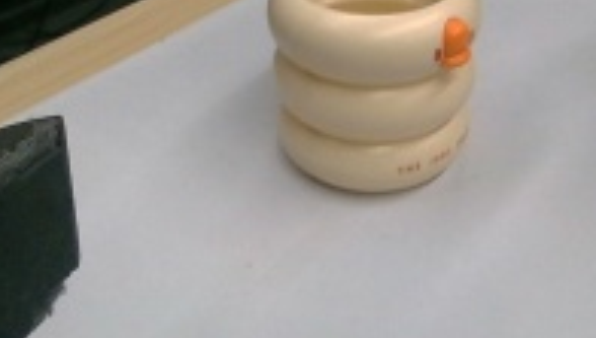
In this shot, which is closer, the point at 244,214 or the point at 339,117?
the point at 339,117

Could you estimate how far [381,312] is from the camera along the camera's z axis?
28.8cm

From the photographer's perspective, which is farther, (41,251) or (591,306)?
(591,306)

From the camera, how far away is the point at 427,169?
327mm

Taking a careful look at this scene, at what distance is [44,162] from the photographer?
78mm

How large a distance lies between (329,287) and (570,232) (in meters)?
0.119

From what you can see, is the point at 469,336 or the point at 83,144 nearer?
the point at 469,336

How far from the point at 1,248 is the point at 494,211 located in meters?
0.286

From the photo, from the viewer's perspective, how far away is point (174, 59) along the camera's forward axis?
1.476 feet

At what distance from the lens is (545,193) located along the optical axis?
1.100ft

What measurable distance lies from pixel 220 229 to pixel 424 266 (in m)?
0.099

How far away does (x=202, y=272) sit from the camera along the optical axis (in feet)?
1.018

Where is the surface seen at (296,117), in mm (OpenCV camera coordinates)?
(0, -26, 328)

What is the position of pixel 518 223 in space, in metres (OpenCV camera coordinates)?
(0.108, 0.027, 0.321)

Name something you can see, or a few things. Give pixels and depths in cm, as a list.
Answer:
- cream ringed cup (378, 71): 28.5 cm

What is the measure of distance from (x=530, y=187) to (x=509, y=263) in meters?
0.055

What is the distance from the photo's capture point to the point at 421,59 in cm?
28.4

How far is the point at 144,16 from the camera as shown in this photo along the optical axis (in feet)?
1.770
